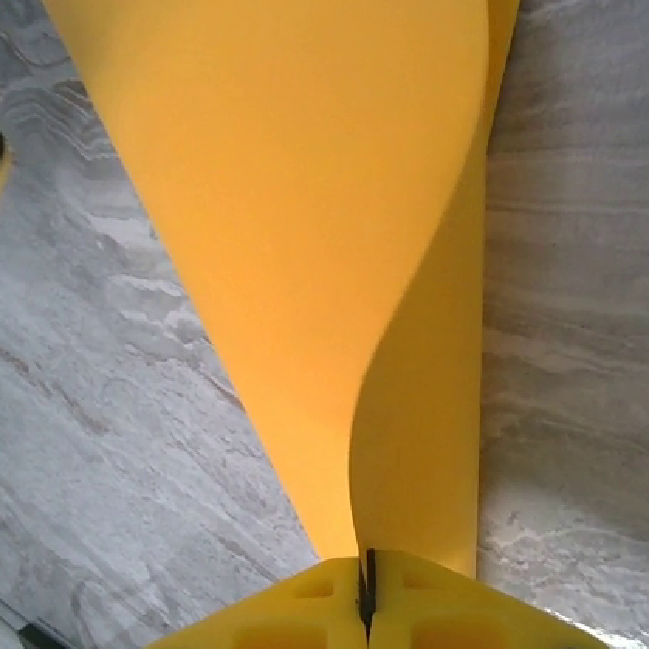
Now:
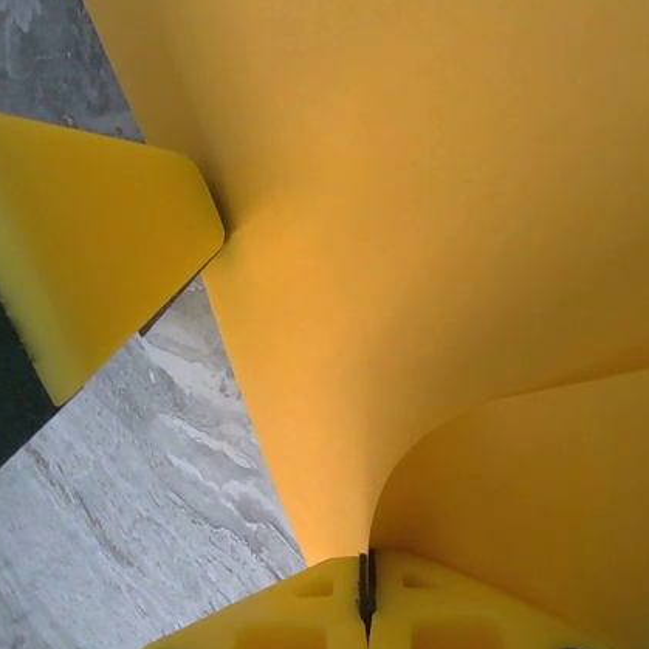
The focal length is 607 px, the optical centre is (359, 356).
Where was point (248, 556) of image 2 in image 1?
[191, 375]
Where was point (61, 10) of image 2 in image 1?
out of view
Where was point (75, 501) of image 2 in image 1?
[54, 391]
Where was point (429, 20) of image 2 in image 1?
out of view
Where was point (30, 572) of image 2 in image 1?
[25, 484]
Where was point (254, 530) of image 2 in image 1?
[192, 349]
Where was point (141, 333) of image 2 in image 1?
[85, 208]
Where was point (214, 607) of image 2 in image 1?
[174, 436]
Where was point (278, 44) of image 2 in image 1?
out of view
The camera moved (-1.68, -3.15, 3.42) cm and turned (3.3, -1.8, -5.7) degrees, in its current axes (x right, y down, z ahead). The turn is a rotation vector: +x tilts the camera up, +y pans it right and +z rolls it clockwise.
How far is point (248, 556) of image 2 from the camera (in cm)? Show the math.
In image 1: (191, 375)
Lens distortion: small
Corrected for the turn = (191, 375) rotated by (-3.3, 1.8, 5.7) degrees = (208, 394)
Parallax in y = 394 - 556 = -162 px
Pixels from centre = 394 - 356 = 38 px
Depth = (focal length * move down - pixels from centre * move ahead) / parallax = (607 * (-3.15) - 38 * 3.42) / (-162) = (-1912.05 - 129.96) / (-162) = -2042.01 / (-162) = 12.6 cm
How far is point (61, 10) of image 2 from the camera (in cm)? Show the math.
In image 1: out of view, so can't triangulate
Depth by eye: about 11.7 cm
